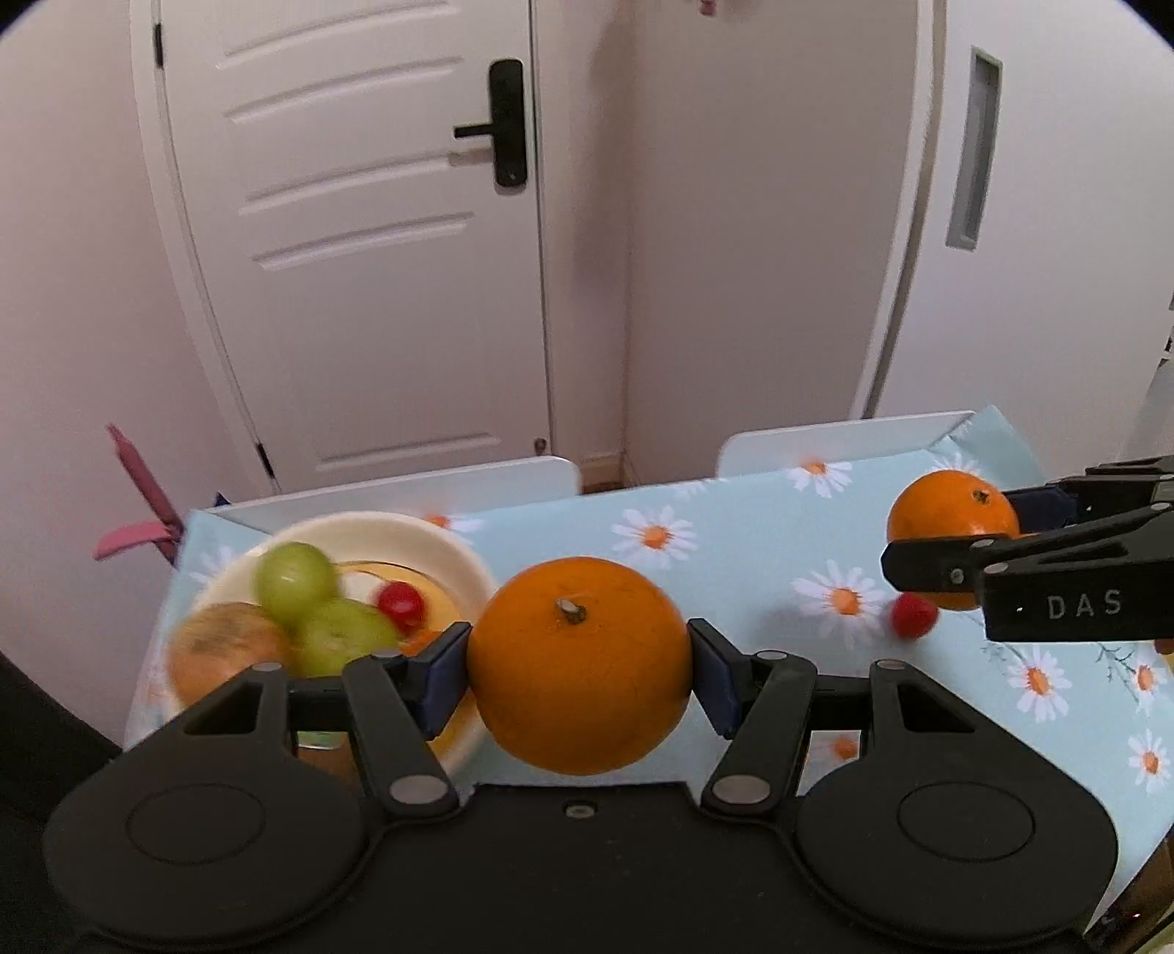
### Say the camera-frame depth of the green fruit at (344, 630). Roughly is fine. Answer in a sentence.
Looking through the camera, the green fruit at (344, 630) is about 0.24 meters away.

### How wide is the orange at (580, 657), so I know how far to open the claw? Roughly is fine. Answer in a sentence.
Measured across, the orange at (580, 657) comes to 0.05 meters.

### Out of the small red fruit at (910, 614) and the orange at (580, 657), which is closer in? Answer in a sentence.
Depth-wise, of the small red fruit at (910, 614) and the orange at (580, 657), the nearer is the orange.

